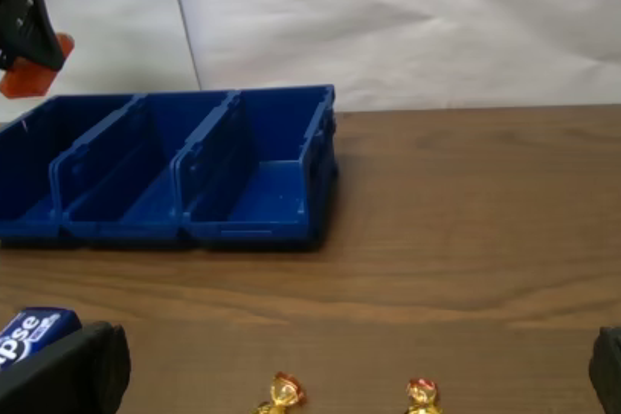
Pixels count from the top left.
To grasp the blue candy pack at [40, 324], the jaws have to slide left.
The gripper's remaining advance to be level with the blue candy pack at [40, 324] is fifteen centimetres.
